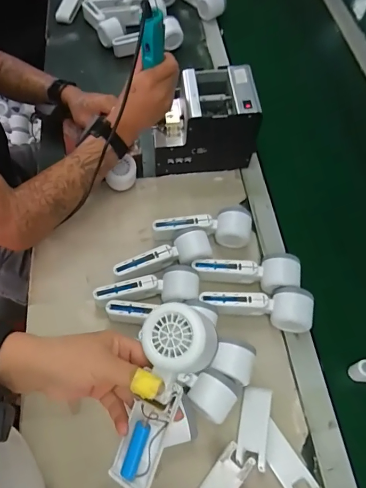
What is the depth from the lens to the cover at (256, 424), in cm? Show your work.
Opposite edges: (267, 389), (259, 471)
Actual size parallel to the image plane ≈ 11.5 cm
Size in pixels = √((267 - 259)² + (471 - 389)²) = 82 px
Focal length ≈ 380 px
Distance from the camera = focal length × actual size / size in pixels = 380 × 11.5 / 82 = 53.3 cm
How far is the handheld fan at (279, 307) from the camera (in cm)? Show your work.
Opposite edges: (199, 299), (313, 299)
Actual size parallel to the image plane ≈ 17.8 cm
Size in pixels = 313 - 199 = 114 px
Distance from the camera = focal length × actual size / size in pixels = 380 × 17.8 / 114 = 59.3 cm
